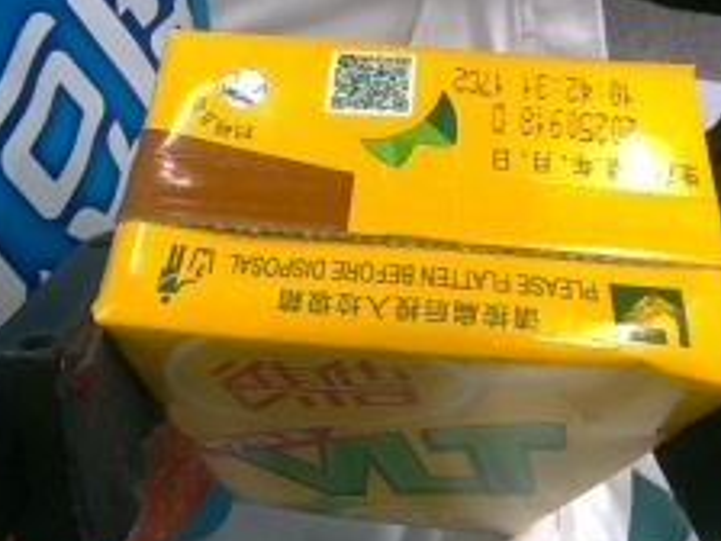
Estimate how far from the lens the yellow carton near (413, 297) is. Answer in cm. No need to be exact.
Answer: 6 cm.
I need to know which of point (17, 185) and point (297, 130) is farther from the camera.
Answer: Point (17, 185).
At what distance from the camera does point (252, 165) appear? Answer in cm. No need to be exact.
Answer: 6 cm.
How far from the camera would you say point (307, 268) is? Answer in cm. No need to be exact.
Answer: 6 cm.
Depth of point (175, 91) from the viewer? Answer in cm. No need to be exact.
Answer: 7 cm.
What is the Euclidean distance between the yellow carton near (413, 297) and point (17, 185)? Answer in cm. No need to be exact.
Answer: 8 cm.
